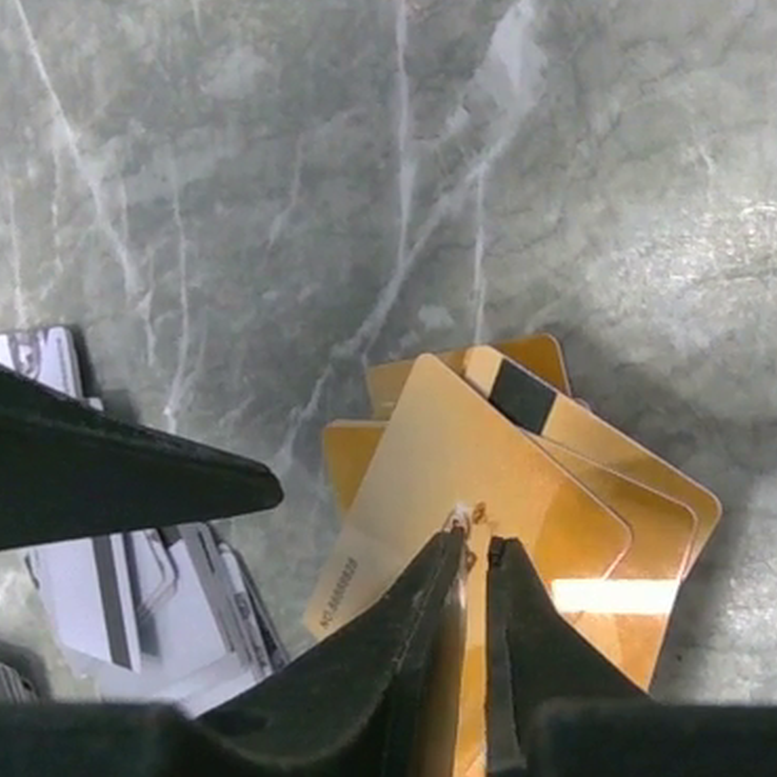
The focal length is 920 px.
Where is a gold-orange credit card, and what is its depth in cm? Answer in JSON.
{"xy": [550, 417], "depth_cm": 16.4}
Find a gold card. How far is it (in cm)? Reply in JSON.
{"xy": [533, 350], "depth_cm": 18.0}
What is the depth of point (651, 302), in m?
0.164
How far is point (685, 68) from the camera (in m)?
0.149
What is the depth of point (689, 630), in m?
0.180
